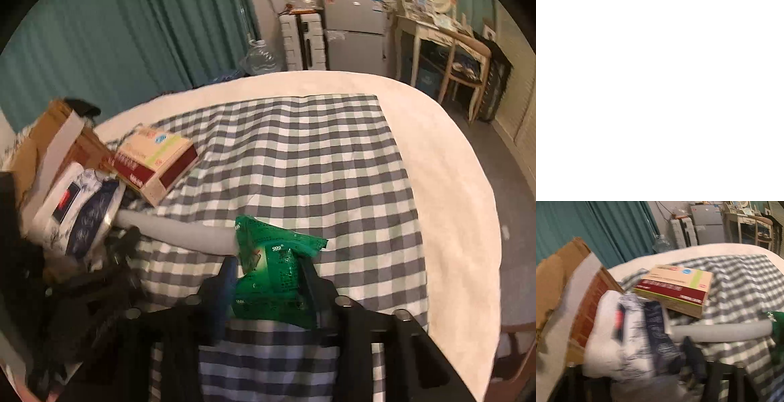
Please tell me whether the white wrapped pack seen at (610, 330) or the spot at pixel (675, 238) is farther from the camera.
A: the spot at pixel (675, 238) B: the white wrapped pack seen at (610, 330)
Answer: A
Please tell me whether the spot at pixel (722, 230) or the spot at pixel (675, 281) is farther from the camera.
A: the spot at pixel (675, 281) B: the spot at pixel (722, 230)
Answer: B
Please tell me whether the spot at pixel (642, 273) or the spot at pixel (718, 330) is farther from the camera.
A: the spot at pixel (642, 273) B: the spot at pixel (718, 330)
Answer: A
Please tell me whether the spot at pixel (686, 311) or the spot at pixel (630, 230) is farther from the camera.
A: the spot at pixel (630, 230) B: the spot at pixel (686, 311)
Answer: A
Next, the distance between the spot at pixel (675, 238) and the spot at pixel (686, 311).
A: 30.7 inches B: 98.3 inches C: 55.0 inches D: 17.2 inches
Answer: C
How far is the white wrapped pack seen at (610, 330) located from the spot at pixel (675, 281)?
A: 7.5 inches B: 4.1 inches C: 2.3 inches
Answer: B
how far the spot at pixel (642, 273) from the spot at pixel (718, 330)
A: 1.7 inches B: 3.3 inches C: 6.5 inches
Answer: C
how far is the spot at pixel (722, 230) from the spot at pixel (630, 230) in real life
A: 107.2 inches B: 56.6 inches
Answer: B
